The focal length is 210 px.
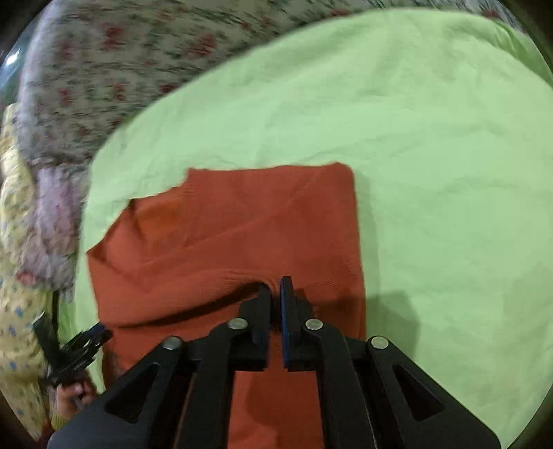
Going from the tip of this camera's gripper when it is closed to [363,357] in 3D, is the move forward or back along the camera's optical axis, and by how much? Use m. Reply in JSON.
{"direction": "back", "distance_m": 0.067}

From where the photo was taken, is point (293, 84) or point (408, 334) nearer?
point (408, 334)

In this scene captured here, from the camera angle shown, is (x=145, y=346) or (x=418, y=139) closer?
(x=418, y=139)

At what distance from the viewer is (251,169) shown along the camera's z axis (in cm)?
19.9

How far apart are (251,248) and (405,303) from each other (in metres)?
0.129

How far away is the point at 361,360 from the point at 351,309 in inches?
2.70

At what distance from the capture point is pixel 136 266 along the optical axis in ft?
0.817

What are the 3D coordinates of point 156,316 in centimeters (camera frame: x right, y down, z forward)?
(-12.1, 9.4, 18.1)

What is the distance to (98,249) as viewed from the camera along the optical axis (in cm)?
31.8

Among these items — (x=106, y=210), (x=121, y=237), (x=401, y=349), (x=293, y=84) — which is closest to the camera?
(x=401, y=349)

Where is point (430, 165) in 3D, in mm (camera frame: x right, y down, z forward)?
(122, -46, 125)

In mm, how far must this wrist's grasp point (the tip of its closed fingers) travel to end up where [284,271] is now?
28

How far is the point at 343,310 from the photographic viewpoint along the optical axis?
129 millimetres

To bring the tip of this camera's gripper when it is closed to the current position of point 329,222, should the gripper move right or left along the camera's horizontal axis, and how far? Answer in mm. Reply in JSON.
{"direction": "right", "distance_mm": 40}

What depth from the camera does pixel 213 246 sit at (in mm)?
197

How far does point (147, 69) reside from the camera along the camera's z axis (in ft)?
0.697

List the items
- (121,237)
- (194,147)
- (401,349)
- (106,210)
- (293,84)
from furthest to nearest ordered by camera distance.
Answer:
(106,210), (121,237), (194,147), (293,84), (401,349)

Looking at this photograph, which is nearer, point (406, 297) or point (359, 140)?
point (406, 297)

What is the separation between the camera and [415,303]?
115mm

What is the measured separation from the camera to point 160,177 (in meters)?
0.260

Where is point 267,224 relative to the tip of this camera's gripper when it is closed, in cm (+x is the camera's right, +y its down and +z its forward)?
(-0.5, -3.7, 4.5)

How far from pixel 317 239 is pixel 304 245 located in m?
0.011

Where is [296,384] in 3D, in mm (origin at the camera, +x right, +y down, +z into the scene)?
(18, 123, 129)

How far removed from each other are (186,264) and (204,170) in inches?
4.05

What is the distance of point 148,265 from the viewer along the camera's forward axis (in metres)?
0.235

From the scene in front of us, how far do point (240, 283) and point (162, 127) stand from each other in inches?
10.40

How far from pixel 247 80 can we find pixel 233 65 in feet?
0.136
